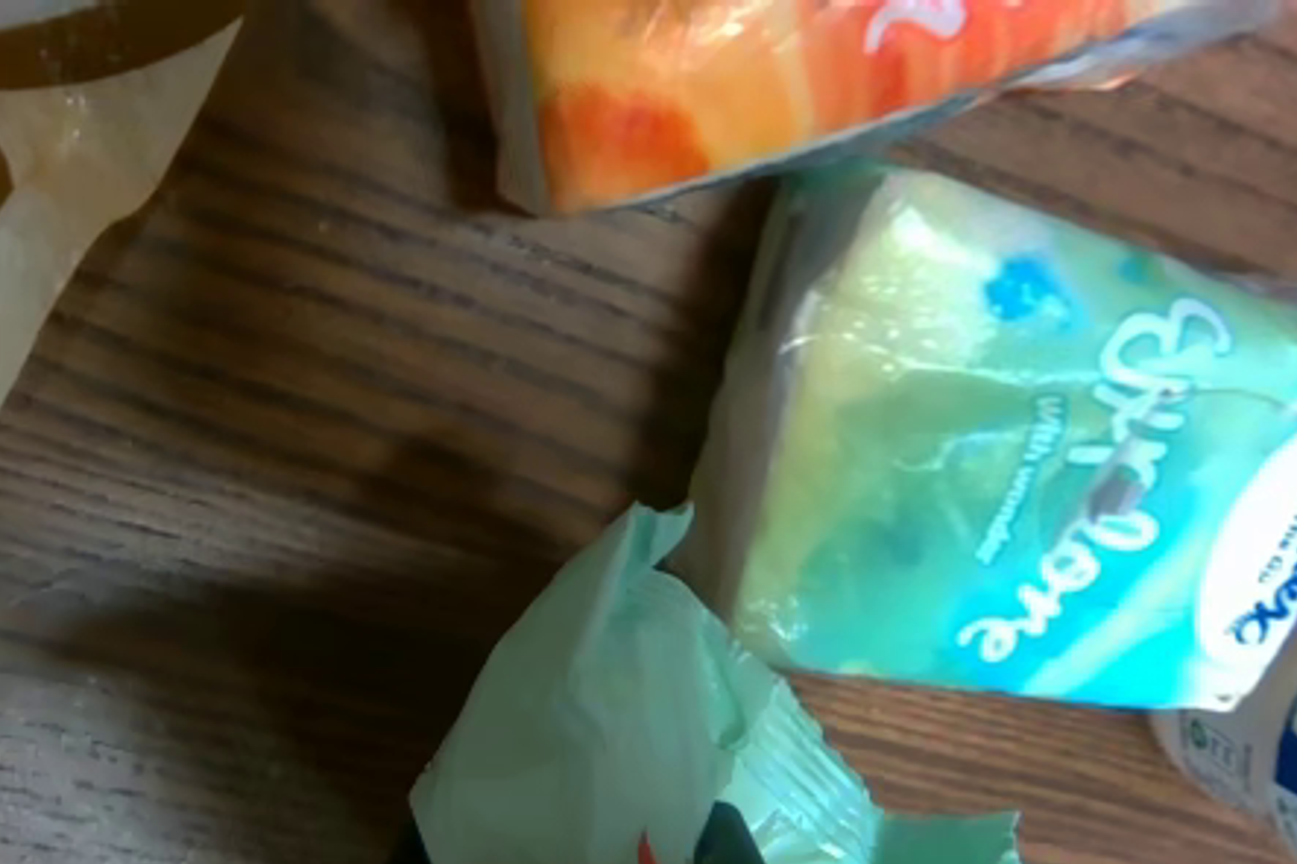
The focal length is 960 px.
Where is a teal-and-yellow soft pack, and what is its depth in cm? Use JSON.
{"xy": [1037, 440], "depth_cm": 9.4}
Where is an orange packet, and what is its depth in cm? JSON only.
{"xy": [803, 71], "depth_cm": 7.6}
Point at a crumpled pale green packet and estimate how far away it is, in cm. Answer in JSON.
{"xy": [581, 719], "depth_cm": 7.9}
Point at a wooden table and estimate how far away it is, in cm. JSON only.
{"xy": [247, 502], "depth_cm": 11.3}
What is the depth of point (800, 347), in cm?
9.4
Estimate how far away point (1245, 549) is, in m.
0.103
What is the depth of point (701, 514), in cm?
10.9
